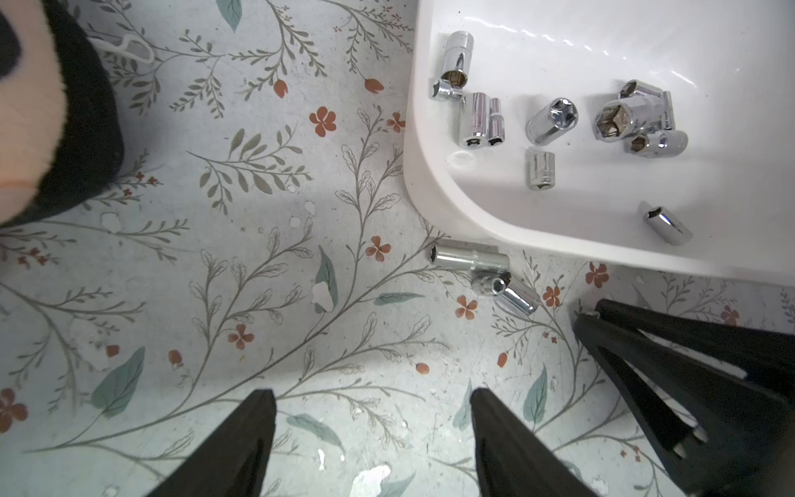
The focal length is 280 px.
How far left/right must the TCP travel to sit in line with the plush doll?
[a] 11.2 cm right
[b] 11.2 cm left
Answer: b
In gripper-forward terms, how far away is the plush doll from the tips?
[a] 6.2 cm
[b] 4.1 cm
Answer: b
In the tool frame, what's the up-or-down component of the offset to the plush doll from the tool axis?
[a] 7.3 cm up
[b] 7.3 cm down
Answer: a
